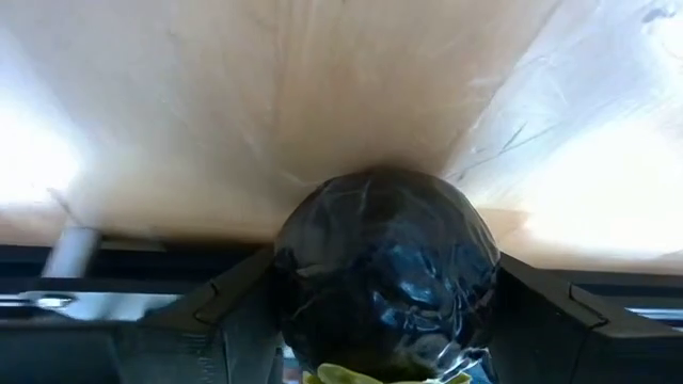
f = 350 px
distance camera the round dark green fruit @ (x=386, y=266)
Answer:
about 6.9 centimeters
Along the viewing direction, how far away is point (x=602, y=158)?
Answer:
about 9.7 centimeters
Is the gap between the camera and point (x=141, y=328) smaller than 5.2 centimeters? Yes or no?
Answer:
yes
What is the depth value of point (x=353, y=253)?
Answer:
about 7.1 centimeters
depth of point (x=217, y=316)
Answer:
about 6.0 centimeters
